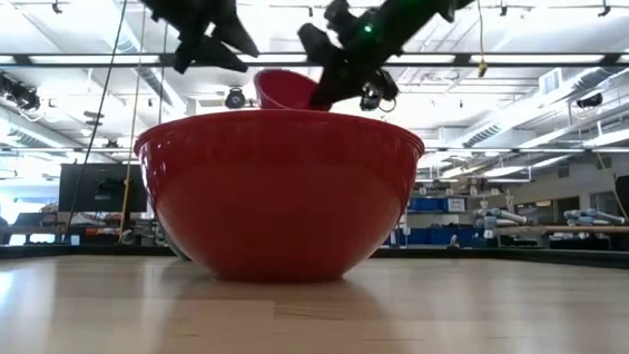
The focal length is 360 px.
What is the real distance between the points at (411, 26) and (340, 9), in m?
0.10
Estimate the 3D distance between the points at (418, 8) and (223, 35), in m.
0.24
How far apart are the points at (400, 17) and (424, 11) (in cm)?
2.7
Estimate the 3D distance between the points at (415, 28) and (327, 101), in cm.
14.7
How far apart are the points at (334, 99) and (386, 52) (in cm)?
9.6
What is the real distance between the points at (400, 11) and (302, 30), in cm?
11.6
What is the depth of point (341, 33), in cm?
48.7
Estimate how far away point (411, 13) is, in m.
0.42
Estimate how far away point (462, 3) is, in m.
0.45
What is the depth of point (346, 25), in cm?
48.4
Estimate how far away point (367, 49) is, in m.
0.46
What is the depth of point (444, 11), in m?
0.41
